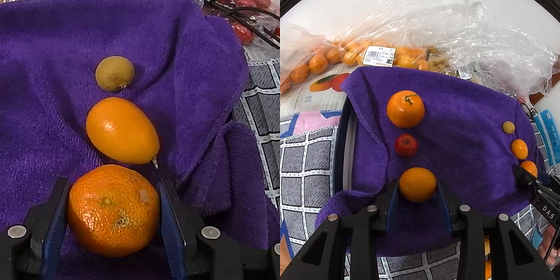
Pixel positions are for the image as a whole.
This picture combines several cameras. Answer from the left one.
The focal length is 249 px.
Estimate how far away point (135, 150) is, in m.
0.126
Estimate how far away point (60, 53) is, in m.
0.190
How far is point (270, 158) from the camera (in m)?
0.143
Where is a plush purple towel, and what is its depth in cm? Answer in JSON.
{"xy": [12, 106], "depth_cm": 16.3}
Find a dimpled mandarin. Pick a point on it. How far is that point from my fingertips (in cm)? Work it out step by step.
Where the fingertips would meet: at (116, 191), depth ≈ 12.9 cm
Dimpled mandarin: at (113, 209), depth ≈ 9.3 cm
Ahead = object depth − fingertip depth = 9.3 − 12.9 = -3.6 cm
Right of the fingertips ≈ -0.1 cm
Down from the fingertips ≈ -0.2 cm
Total distance = √(ahead² + right² + down²) = √((-3.6)² + (-0.1)² + (-0.2)²) = 3.6 cm
